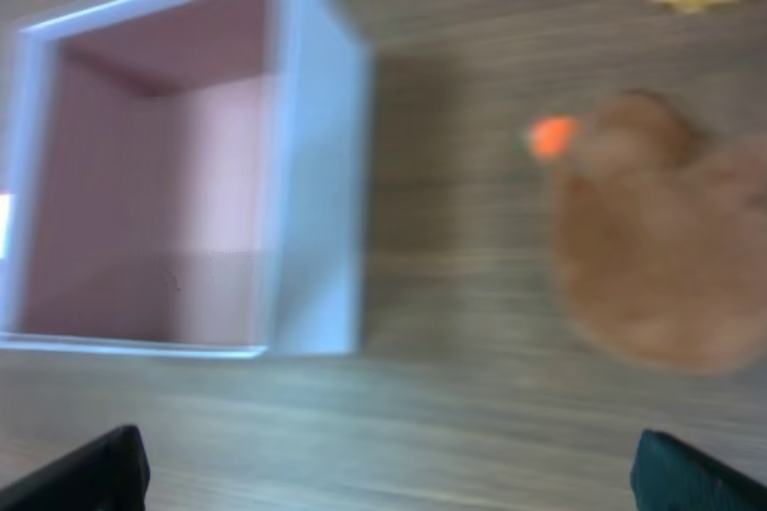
<question>Estimate the camera's range to the box at 188,131. In inches, please. Leave out the unit.</question>
<answer>14.1</answer>
<question>How far ahead along the tool axis is the brown plush at 696,267 from the TCP? In inches, please. Leave out the unit.</question>
<answer>3.1</answer>
<question>Operator here: in the gripper camera, should I jog up or down to aim at the box at 188,131?</question>
<answer>up</answer>
